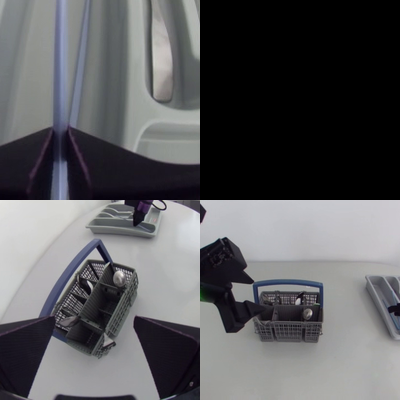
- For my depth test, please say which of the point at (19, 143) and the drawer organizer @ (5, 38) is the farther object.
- The drawer organizer @ (5, 38)
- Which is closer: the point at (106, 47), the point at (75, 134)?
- The point at (75, 134)
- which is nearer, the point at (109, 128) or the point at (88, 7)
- The point at (109, 128)
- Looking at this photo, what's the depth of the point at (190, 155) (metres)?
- 0.159 m
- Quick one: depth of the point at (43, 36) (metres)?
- 0.163 m
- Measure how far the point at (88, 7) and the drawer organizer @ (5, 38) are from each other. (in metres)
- 0.083 m
